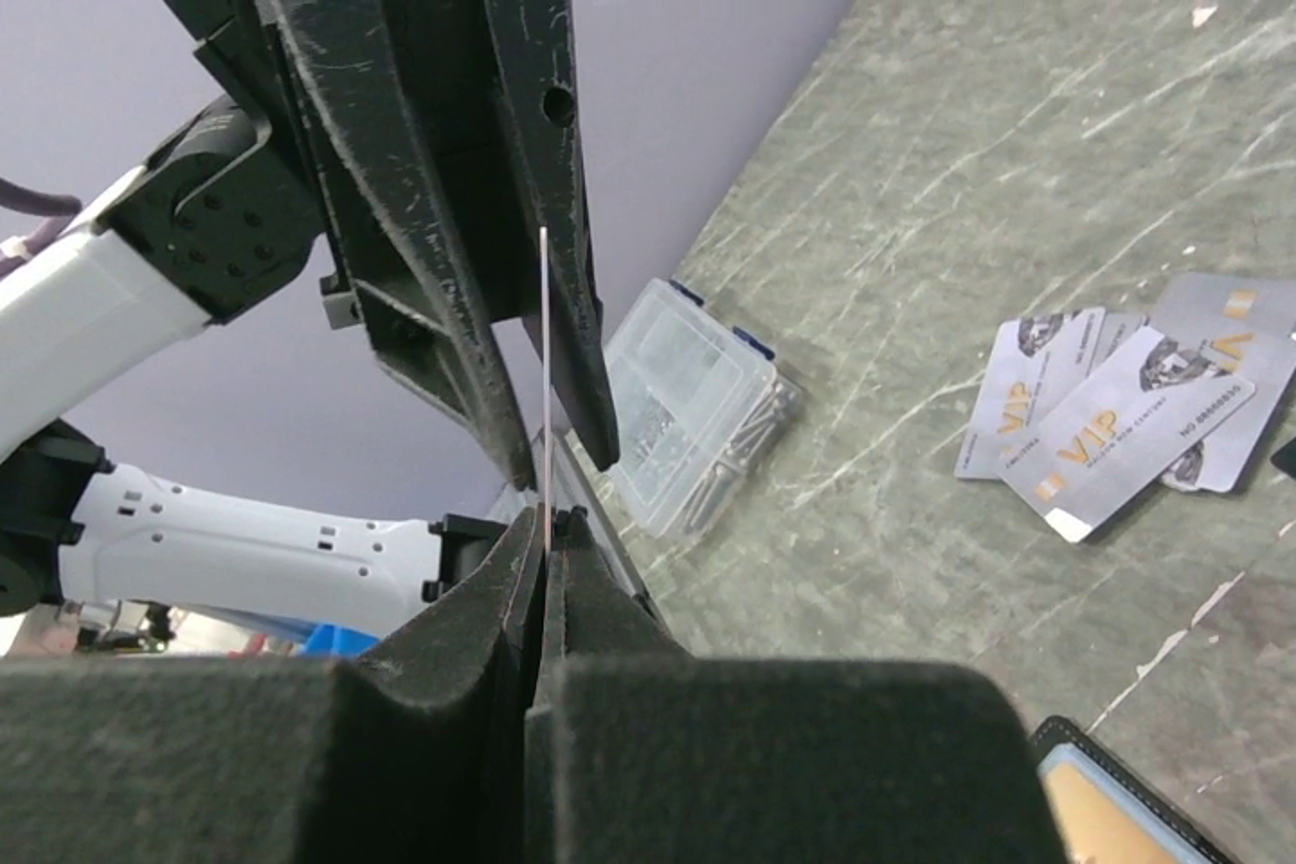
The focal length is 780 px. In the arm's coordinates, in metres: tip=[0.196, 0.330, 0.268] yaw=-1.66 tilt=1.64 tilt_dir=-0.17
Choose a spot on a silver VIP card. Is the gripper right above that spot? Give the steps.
Silver VIP card: at (1160, 395)
Spot straight below the gripper: (1179, 820)
Gap right in the picture ≈ 0.071 m, ignoring height (the point only appears left of the landing spot because of the viewpoint)
Gap up in the picture ≈ 0.140 m
Picture right, in the arm's axes = (cos(yaw), sin(yaw)) = (cos(-1.66), sin(-1.66)) = (-0.089, -0.996)
Picture up, in the arm's axes = (-sin(yaw), cos(yaw)) = (0.996, -0.089)
Move = gap right × picture right + gap up × picture up = 0.071 × (-0.089, -0.996) + 0.140 × (0.996, -0.089) = (0.133, -0.083) m
Goal = tip + move = (0.196, 0.330) + (0.133, -0.083) = (0.329, 0.247) m
Distance to move = √(0.133² + (-0.083)²) = 0.157 m
Lined up (within 0.02 m)? 0.157 ≥ 0.02, so no
